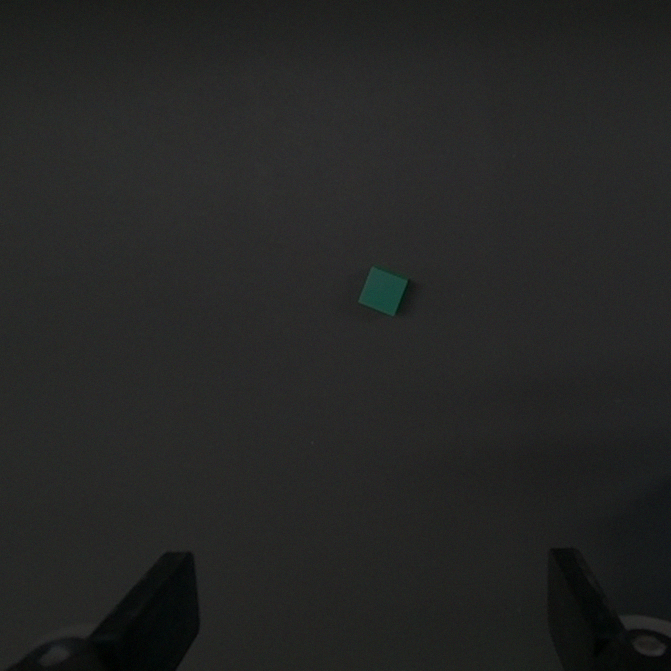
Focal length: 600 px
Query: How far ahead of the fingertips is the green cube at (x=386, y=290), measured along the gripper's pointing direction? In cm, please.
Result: 39
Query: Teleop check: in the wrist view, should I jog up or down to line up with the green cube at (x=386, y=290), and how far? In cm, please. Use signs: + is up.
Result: 9
